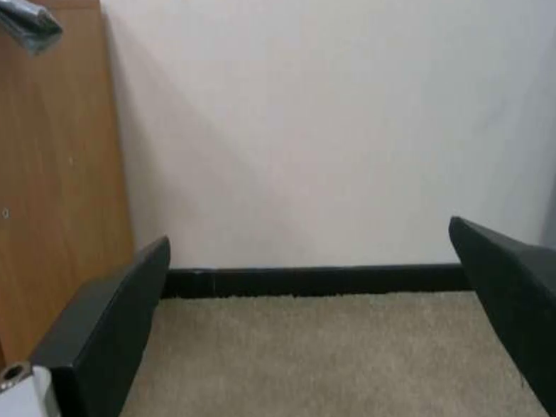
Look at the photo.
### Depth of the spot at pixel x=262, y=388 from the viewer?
57.9 cm

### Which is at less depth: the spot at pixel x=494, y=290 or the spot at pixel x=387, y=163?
the spot at pixel x=494, y=290

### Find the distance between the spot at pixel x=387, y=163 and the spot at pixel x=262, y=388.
37.7 cm

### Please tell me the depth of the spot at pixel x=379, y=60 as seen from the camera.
59.4 cm

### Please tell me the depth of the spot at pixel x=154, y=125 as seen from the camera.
62.7 cm

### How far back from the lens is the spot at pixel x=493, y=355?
61.2 cm

